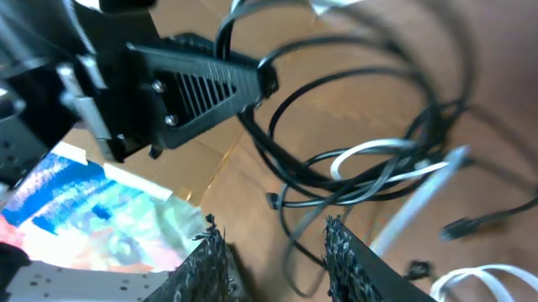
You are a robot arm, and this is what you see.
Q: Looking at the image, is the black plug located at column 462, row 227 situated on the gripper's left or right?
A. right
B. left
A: A
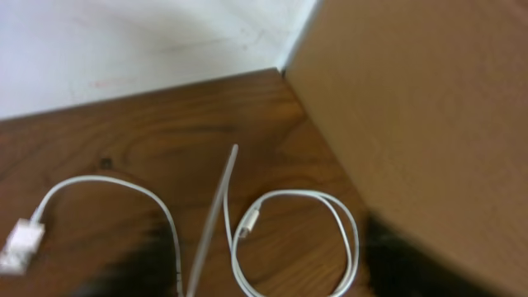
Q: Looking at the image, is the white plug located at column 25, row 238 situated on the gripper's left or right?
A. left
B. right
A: A
